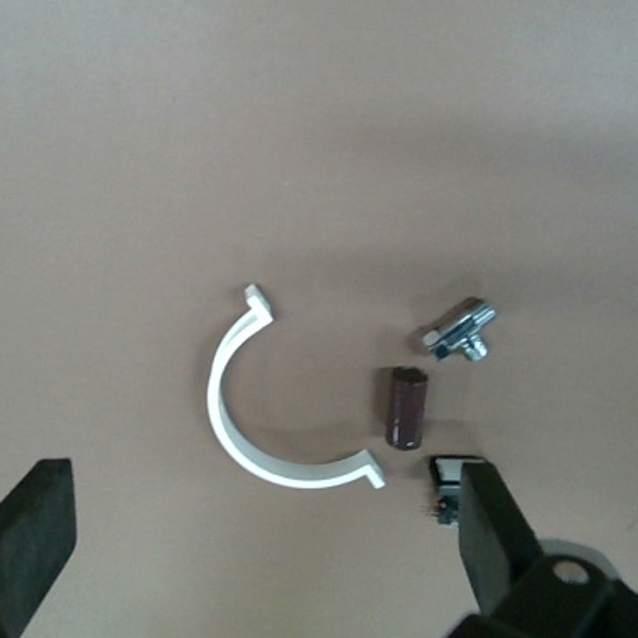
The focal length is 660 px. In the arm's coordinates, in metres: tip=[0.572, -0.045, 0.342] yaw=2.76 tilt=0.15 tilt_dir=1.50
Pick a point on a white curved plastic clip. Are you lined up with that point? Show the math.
White curved plastic clip: at (308, 477)
Where the gripper would land: (272, 227)
Error right in the image ≈ 0.022 m
Error up in the image ≈ -0.209 m
Image right, in the arm's axes = (cos(yaw), sin(yaw)) = (cos(2.76), sin(2.76)) = (-0.928, 0.372)
Image up, in the arm's axes = (-sin(yaw), cos(yaw)) = (-0.372, -0.928)
Move = error right · image right + error up · image up = 0.022 · (-0.928, 0.372) + (-0.209) · (-0.372, -0.928) = (0.057, 0.202) m
New position = tip + move = (0.572, -0.045) + (0.057, 0.202) = (0.629, 0.157) m
Distance to move = √(0.057² + 0.202²) = 0.210 m
Lined up (within 0.02 m)? 0.210 ≥ 0.02, so no
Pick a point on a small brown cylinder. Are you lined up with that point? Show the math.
Small brown cylinder: at (407, 380)
Where the gripper would land: (272, 227)
Error right in the image ≈ 0.102 m
Error up in the image ≈ -0.122 m
Image right, in the arm's axes = (cos(yaw), sin(yaw)) = (cos(2.76), sin(2.76)) = (-0.928, 0.372)
Image up, in the arm's axes = (-sin(yaw), cos(yaw)) = (-0.372, -0.928)
Move = error right · image right + error up · image up = 0.102 · (-0.928, 0.372) + (-0.122) · (-0.372, -0.928) = (-0.049, 0.151) m
New position = tip + move = (0.572, -0.045) + (-0.049, 0.151) = (0.523, 0.106) m
Distance to move = √((-0.049)² + 0.151²) = 0.159 m
Lined up (within 0.02 m)? 0.159 ≥ 0.02, so no
